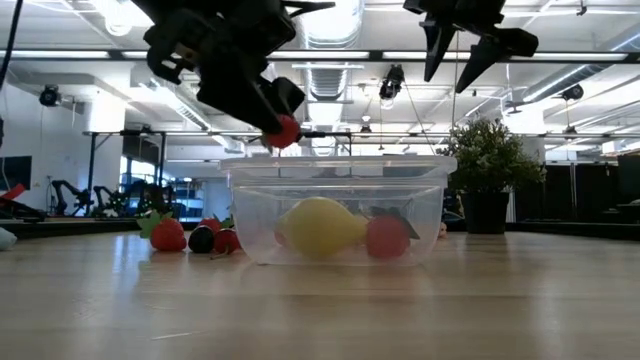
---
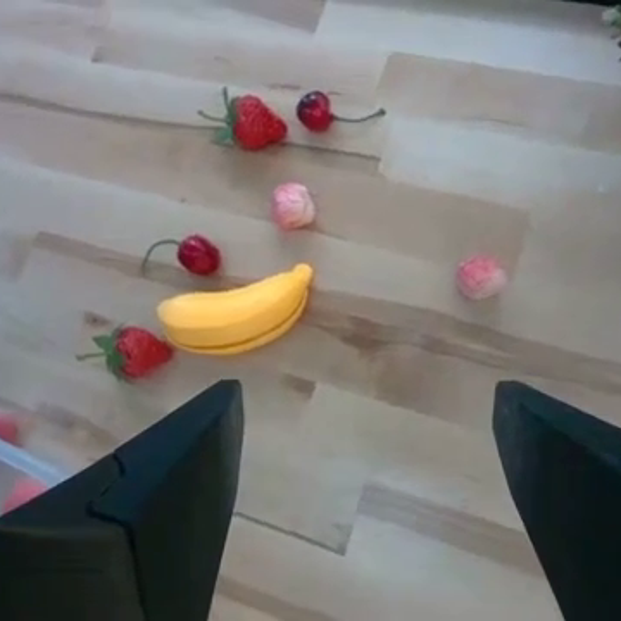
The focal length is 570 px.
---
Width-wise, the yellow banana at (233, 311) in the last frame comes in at 4cm.
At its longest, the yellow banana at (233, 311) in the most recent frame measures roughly 9cm.
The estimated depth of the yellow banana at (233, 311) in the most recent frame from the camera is 32cm.
